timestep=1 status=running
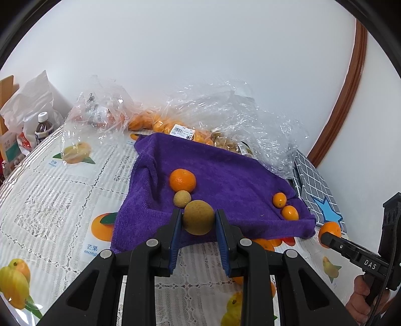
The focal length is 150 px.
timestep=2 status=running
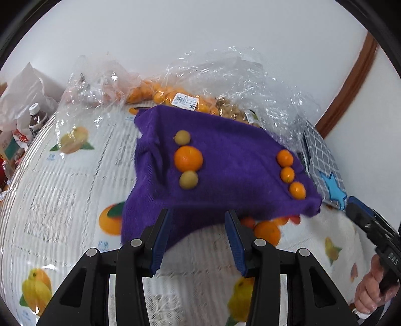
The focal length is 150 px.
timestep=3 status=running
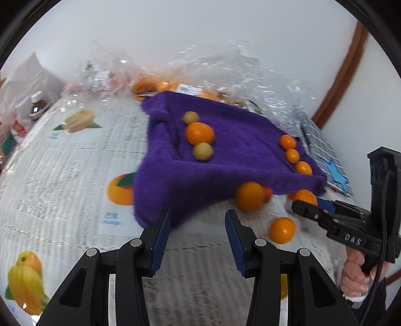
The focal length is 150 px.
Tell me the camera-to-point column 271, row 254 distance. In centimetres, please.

The camera is 7 cm from point column 271, row 254.

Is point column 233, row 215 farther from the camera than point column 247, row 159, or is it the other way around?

Point column 247, row 159, it's more distant.

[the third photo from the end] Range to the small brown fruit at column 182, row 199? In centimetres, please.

Roughly 20 cm from the viewpoint.

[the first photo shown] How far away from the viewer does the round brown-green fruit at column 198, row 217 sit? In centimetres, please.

11 cm from the camera.

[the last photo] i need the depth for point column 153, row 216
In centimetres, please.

Roughly 12 cm from the viewpoint.

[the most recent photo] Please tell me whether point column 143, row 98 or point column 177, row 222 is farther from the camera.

Looks like point column 143, row 98.

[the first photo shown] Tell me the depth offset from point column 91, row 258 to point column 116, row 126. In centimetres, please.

By about 17 cm.

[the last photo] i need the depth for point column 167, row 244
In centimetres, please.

12 cm from the camera.

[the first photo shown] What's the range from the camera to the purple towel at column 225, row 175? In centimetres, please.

About 33 cm from the camera.

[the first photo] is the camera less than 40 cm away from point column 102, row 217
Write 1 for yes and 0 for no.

1

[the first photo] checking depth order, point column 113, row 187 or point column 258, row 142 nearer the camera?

That's point column 113, row 187.

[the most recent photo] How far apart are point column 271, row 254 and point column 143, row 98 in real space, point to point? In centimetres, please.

It comes to 34 cm.

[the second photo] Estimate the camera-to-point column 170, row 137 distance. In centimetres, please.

Estimated at 27 cm.

